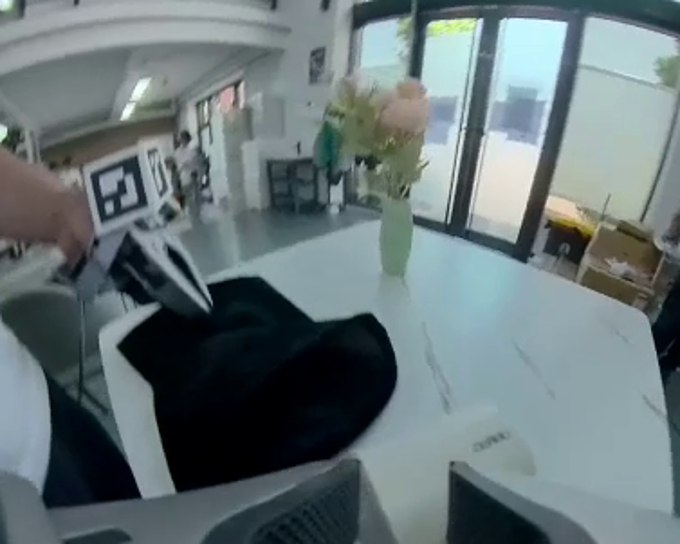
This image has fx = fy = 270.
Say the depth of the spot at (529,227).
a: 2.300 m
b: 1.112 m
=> a: 2.300 m
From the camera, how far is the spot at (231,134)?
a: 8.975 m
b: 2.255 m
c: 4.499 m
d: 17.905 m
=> c: 4.499 m
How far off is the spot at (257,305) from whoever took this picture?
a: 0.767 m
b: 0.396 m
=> b: 0.396 m
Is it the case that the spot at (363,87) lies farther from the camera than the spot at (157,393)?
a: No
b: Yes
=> b: Yes
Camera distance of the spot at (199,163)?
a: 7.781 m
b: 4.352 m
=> b: 4.352 m
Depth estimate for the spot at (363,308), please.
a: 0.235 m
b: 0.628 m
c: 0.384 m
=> c: 0.384 m
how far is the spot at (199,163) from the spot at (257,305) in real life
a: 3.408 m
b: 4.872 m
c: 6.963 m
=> b: 4.872 m
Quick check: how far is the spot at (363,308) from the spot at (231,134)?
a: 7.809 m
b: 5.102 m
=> b: 5.102 m
